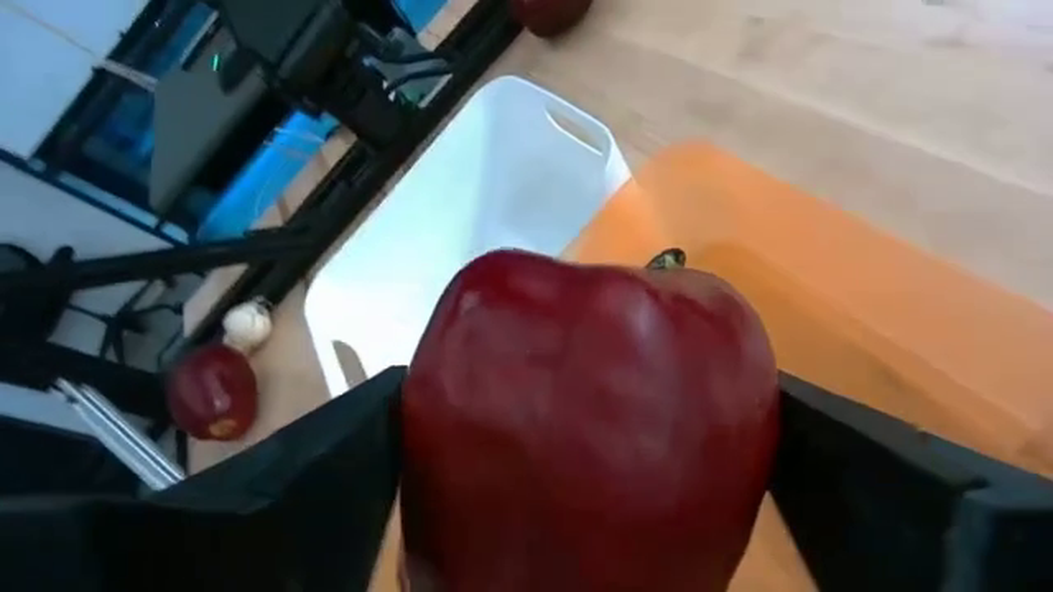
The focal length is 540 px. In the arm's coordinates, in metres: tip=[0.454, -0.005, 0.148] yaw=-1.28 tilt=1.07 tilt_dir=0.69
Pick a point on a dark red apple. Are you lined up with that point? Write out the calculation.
Dark red apple: at (214, 395)
Going straight down, the gripper lands at: (591, 388)
Gap right in the picture ≈ -0.407 m
Gap up in the picture ≈ 0.129 m
Picture right, in the arm's axes = (cos(yaw), sin(yaw)) = (cos(-1.28), sin(-1.28)) = (0.287, -0.958)
Picture up, in the arm's axes = (-sin(yaw), cos(yaw)) = (0.958, 0.287)
Move = gap right × picture right + gap up × picture up = -0.407 × (0.287, -0.958) + 0.129 × (0.958, 0.287) = (0.007, 0.427) m
Goal = tip + move = (0.454, -0.005) + (0.007, 0.427) = (0.461, 0.422) m
Length of the move = √(0.007² + 0.427²) = 0.427 m
Lined up (within 0.02 m)? 0.427 ≥ 0.02, so no
